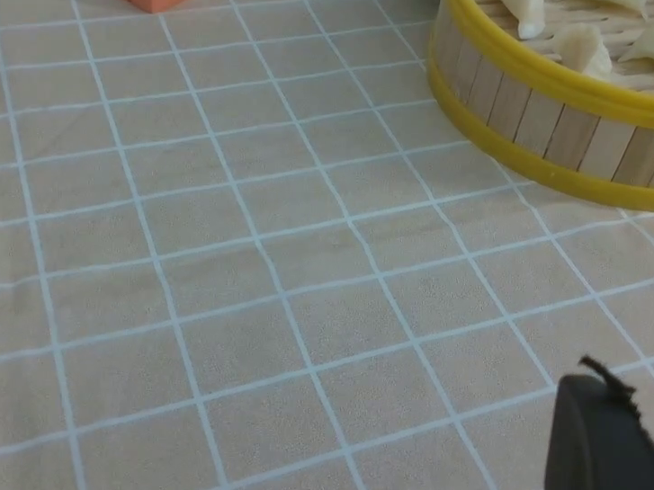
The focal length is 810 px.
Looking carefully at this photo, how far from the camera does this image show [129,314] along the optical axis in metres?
0.348

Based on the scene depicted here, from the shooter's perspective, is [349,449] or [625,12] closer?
[349,449]

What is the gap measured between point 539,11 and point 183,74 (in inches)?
8.52

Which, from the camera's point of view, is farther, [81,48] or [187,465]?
[81,48]

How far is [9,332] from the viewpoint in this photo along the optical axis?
335 millimetres

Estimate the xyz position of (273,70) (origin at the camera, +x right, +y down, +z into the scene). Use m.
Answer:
(-0.031, -0.104, 0.480)

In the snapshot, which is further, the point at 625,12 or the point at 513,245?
the point at 625,12

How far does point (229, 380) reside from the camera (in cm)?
33.1

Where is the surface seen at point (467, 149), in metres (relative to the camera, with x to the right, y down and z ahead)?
(0.078, -0.053, 0.448)

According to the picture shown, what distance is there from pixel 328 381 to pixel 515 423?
0.078m

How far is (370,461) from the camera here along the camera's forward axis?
31.3cm

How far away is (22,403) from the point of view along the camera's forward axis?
0.314 metres

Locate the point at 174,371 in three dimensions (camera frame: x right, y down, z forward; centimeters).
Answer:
(-6.2, 5.2, 33.1)

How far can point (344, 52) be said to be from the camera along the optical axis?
50.1cm

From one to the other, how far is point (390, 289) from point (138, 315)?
113 millimetres

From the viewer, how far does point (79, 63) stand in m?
0.464

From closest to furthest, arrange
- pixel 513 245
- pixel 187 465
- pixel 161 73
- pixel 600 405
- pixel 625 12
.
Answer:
1. pixel 600 405
2. pixel 187 465
3. pixel 513 245
4. pixel 161 73
5. pixel 625 12

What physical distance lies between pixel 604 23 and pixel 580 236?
0.558 feet

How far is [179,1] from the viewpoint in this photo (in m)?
0.516

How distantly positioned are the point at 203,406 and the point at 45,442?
0.059m

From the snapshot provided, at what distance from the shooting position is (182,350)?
0.338 m

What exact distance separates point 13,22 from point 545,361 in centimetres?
36.1

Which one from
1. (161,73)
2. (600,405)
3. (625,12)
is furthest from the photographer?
(625,12)
